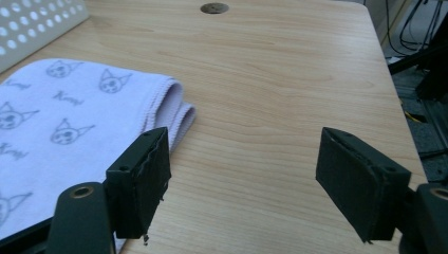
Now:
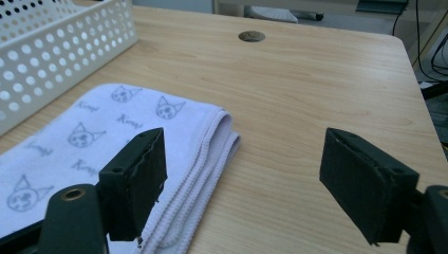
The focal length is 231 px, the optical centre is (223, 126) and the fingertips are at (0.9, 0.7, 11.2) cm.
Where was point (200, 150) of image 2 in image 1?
[145, 122]
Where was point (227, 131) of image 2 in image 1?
[178, 102]
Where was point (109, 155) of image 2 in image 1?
[41, 135]
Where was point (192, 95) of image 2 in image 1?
[147, 70]
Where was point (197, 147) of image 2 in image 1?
[142, 120]
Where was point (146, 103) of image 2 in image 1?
[87, 77]
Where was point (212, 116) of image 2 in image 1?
[160, 86]
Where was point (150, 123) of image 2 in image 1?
[92, 99]
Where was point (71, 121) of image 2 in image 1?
out of view
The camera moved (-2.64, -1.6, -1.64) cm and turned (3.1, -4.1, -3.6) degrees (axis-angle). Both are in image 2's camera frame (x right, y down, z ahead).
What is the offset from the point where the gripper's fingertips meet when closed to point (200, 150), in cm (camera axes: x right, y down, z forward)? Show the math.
Same point in image 1: (145, 122)
Lens distortion: small
With the camera's turn undone = (145, 122) rotated by (-3.1, 4.1, 3.6) degrees = (163, 130)
Parallax in x = 163 - 200 = -37 px
Pixels from centre = 163 - 223 = -60 px
Depth = (focal length × move right - pixels from centre × move ahead) / parallax = (231 × (-2.64) - (-60) × (-1.64)) / (-37) = (-609.84 - 98.4) / (-37) = -708.24 / (-37) = 19.1 cm
Right of the camera = (x - centre x) × depth / focal length = (200 - 223) × 19.1 / 231 = -1.9 cm
Down from the camera = (y - centre y) × depth / focal length = (150 - 126) × 19.1 / 231 = 2.0 cm
From the fingertips = (right, down, depth) - fingertips = (-1.9, 2.0, 19.1) - (0.9, 0.7, 11.2) = (-2.8, 1.3, 7.9) cm
Between the fingers? no
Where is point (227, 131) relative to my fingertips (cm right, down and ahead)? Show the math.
Same point in image 1: (178, 102)
Lens distortion: small
With the camera's turn undone = (178, 102) rotated by (-3.1, 4.1, 3.6) degrees = (196, 113)
Parallax in x = 196 - 227 = -31 px
Pixels from centre = 196 - 223 = -27 px
Depth = (focal length × move right - pixels from centre × move ahead) / parallax = (231 × (-2.64) - (-27) × (-1.64)) / (-31) = (-609.84 - 44.28) / (-31) = -654.12 / (-31) = 21.1 cm
Right of the camera = (x - centre x) × depth / focal length = (227 - 223) × 21.1 / 231 = 0.4 cm
Down from the camera = (y - centre y) × depth / focal length = (131 - 126) × 21.1 / 231 = 0.5 cm
From the fingertips = (right, down, depth) - fingertips = (0.4, 0.5, 21.1) - (0.9, 0.7, 11.2) = (-0.5, -0.2, 9.9) cm
Between the fingers? no
